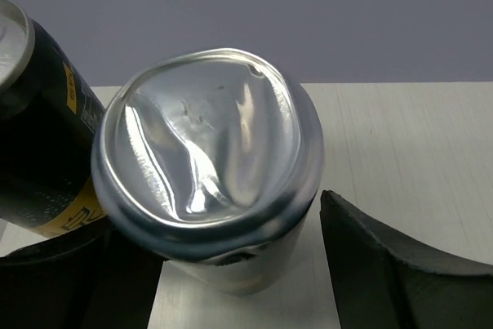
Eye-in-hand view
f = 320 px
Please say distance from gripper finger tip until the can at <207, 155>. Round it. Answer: ~6 centimeters
